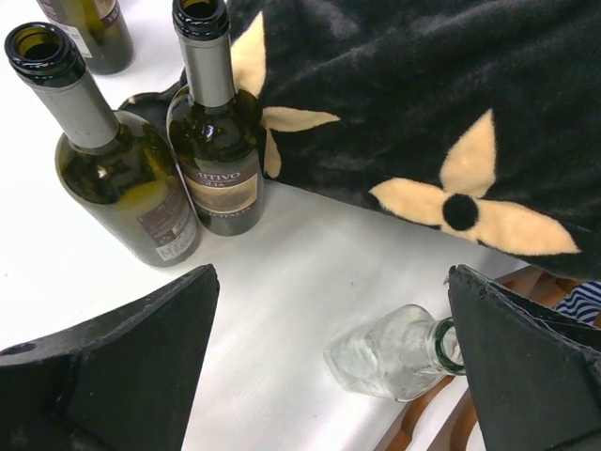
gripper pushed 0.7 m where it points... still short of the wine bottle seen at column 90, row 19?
No.
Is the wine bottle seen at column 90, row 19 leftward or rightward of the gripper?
Left.
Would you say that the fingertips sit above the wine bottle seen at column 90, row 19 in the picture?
No.
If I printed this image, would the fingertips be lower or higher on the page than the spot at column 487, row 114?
Lower.
